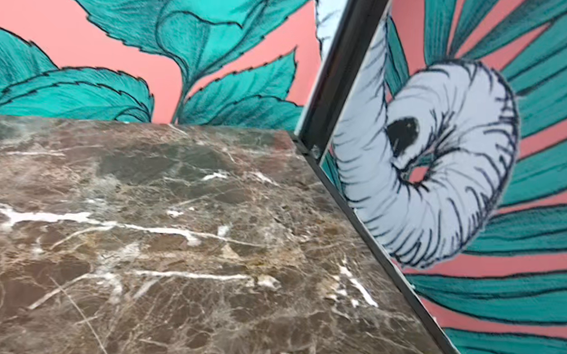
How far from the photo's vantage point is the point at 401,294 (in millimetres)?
304

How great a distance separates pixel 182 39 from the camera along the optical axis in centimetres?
38.3

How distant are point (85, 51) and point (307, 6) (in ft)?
0.741

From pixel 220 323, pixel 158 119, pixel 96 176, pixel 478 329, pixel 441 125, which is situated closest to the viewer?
pixel 220 323

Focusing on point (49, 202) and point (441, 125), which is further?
point (441, 125)

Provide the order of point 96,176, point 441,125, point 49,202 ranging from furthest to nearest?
point 441,125
point 96,176
point 49,202

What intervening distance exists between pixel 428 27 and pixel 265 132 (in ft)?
0.559

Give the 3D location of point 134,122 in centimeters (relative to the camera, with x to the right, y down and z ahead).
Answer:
(-15.7, -5.4, 38.5)

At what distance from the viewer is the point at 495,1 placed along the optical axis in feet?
1.160

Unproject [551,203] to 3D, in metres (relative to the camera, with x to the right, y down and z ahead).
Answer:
(0.175, 0.021, 0.304)

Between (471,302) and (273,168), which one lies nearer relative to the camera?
(471,302)

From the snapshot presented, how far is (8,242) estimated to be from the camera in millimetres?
216

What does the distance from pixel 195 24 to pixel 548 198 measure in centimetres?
31.4

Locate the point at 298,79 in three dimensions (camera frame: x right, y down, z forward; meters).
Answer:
(0.012, -0.100, 0.471)

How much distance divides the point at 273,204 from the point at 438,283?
0.542ft

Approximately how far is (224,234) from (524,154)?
0.221 meters

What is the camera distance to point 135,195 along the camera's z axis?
0.295 m

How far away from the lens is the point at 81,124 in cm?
35.4

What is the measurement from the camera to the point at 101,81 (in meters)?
0.364

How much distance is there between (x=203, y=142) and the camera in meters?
0.392

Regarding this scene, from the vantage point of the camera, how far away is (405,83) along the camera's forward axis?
42.3cm

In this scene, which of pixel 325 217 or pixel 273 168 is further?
pixel 273 168

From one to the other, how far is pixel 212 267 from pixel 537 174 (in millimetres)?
234
